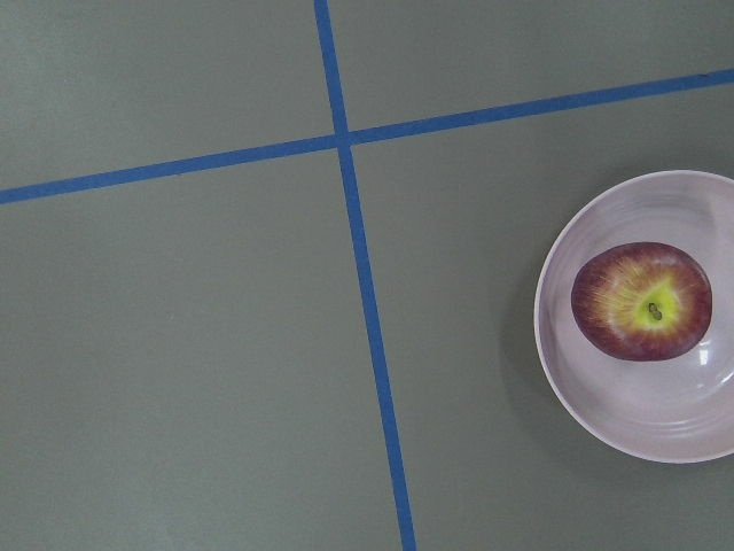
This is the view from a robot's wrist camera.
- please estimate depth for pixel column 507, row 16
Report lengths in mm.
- about 390 mm
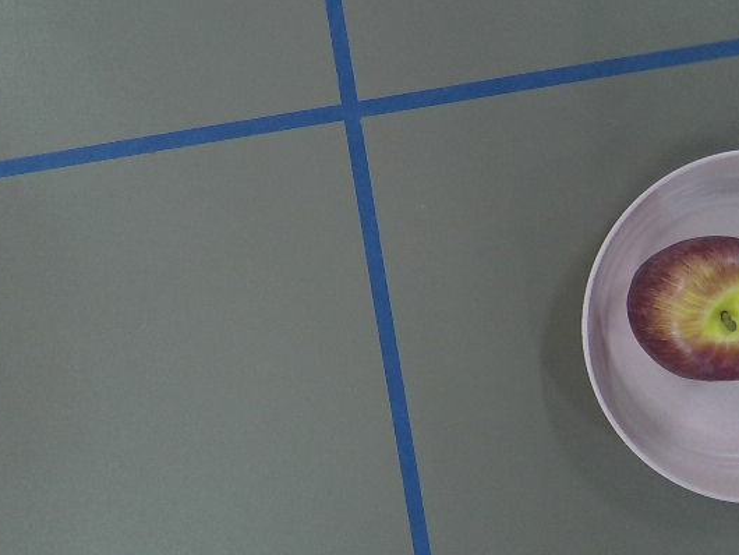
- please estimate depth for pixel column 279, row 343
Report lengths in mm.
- about 402 mm
